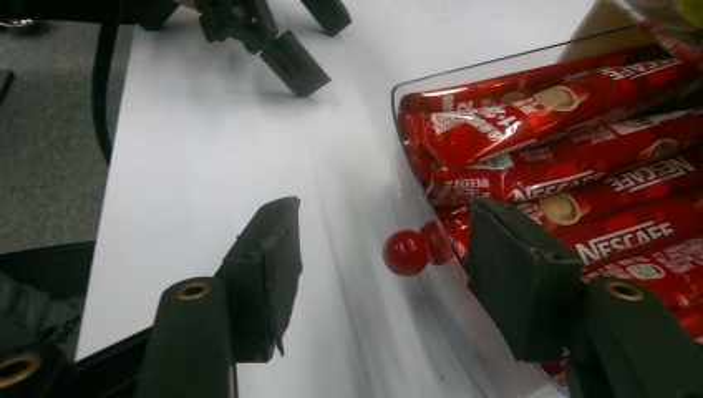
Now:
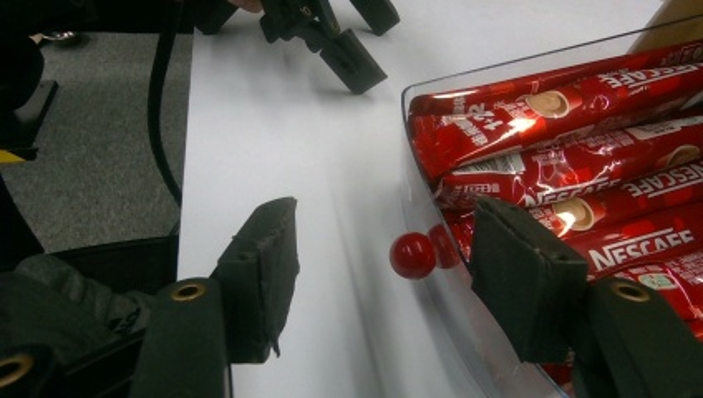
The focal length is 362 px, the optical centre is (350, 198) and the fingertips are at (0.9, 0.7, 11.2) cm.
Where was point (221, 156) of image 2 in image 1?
[153, 159]
